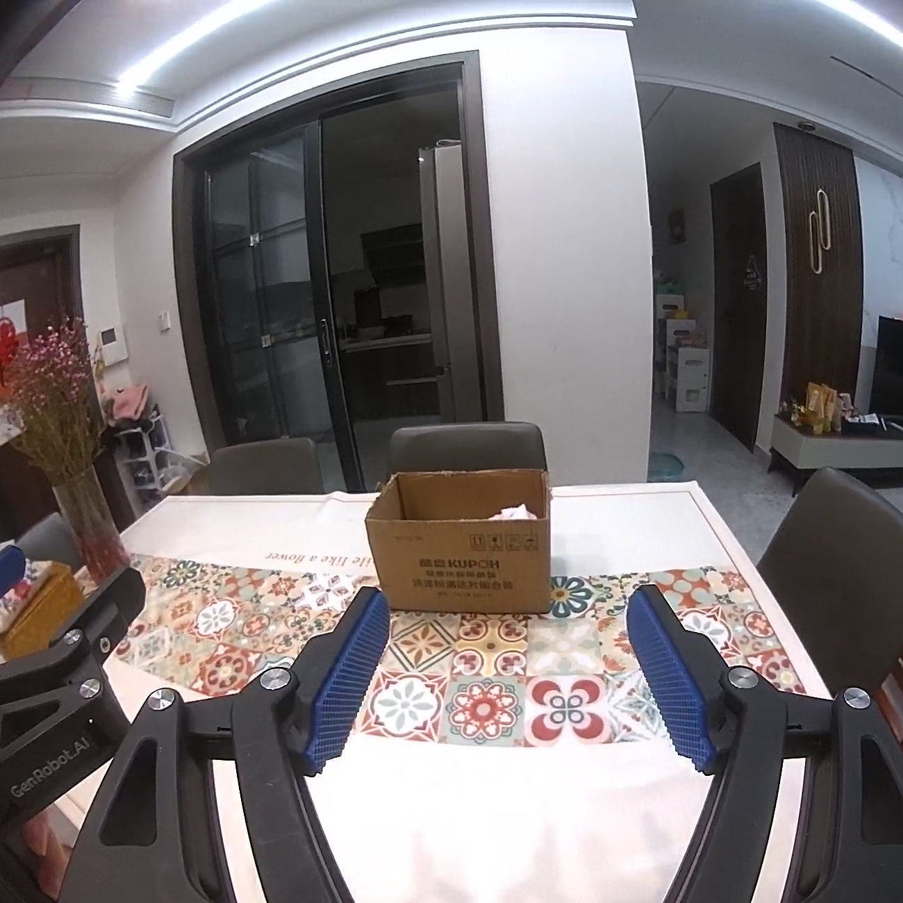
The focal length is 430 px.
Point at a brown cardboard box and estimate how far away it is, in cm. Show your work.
Location: (440, 556)
Opposite edges: (369, 541), (549, 541)
Size in the image = 549 − 369 = 180 px
Real size ≈ 22.3 cm
Distance from the camera = focal length × real size / size in the image = 430 × 22.3 / 180 = 53.3 cm
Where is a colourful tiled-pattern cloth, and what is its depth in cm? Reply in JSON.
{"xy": [560, 675], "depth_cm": 45.6}
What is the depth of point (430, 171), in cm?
147.9
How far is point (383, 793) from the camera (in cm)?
32.0
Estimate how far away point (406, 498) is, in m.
0.651
